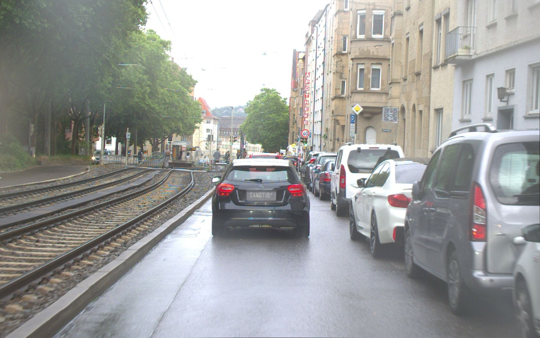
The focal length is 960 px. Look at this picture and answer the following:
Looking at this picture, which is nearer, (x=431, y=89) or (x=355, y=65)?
(x=431, y=89)

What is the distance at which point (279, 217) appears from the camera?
16.5 meters

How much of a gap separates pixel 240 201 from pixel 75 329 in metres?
8.54

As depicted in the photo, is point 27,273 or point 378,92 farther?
point 378,92

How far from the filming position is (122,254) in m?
14.2

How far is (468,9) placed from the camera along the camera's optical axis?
32794mm

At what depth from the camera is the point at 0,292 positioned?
10.5 m

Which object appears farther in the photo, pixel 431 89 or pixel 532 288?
pixel 431 89

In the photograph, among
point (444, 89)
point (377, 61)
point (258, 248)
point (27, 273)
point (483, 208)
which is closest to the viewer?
point (483, 208)

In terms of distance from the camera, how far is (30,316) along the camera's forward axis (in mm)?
8786

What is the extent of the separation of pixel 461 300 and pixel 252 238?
8147 mm

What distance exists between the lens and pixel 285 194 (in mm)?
16284

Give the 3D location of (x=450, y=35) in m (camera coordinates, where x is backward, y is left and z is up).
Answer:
(-35.95, -6.81, 4.82)

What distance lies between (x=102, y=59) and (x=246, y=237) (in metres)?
64.2

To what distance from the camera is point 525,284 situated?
7941mm

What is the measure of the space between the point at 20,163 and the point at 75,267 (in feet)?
159

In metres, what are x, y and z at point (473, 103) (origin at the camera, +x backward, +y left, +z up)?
(-31.94, -6.81, 2.04)

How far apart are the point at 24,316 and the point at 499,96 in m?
22.1

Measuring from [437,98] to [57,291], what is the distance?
29168mm

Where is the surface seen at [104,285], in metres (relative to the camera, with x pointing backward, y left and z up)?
(-10.01, 1.70, -1.24)

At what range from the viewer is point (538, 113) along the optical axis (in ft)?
79.5

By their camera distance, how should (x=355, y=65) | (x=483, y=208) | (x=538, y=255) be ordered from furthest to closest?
(x=355, y=65) → (x=483, y=208) → (x=538, y=255)

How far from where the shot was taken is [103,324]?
27.9ft
